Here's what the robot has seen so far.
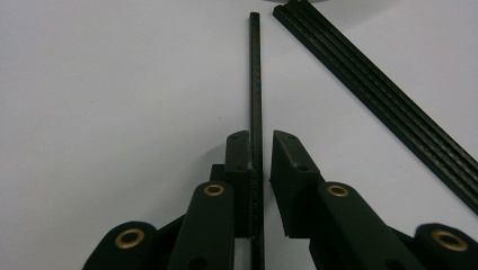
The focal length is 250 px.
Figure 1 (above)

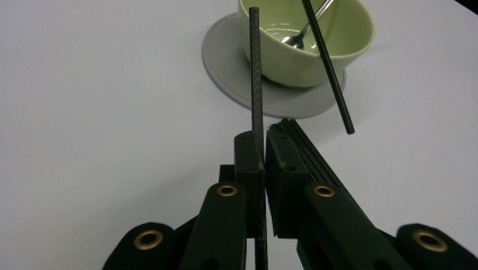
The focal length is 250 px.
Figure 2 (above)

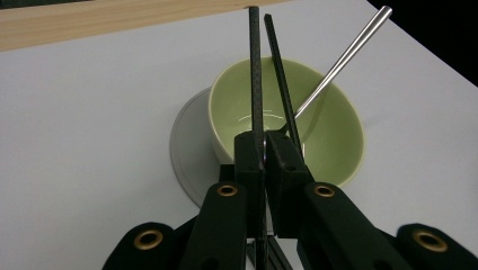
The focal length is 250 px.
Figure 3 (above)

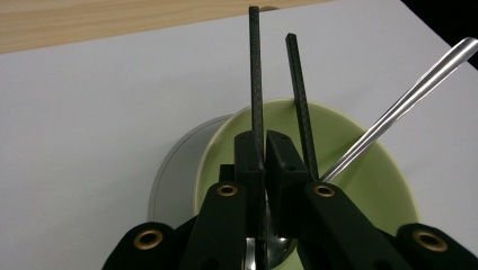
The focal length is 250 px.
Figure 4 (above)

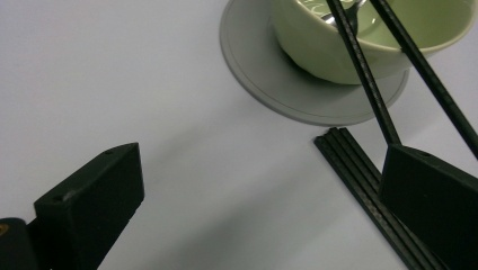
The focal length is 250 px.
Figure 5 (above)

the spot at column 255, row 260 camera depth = 14 centimeters
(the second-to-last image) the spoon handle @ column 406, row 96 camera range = 15 centimeters
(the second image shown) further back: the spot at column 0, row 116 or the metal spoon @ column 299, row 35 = The metal spoon @ column 299, row 35
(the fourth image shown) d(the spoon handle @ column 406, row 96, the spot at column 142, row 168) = 18 centimeters
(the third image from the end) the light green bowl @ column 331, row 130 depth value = 22 centimeters
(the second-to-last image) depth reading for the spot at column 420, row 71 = 32 centimeters
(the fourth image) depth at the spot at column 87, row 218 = 16 centimeters
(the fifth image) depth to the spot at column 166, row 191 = 15 centimeters
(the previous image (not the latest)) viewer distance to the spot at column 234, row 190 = 7 centimeters
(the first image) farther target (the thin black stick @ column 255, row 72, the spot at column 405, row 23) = The spot at column 405, row 23
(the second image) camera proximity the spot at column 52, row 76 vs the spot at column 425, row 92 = The spot at column 52, row 76
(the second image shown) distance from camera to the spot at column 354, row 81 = 27 centimeters
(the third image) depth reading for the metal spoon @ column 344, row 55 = 21 centimeters
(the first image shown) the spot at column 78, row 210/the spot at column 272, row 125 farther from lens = The spot at column 272, row 125
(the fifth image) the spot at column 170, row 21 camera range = 20 centimeters
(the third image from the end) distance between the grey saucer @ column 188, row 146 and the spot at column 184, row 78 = 9 centimeters
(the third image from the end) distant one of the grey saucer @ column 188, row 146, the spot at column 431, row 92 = The spot at column 431, row 92
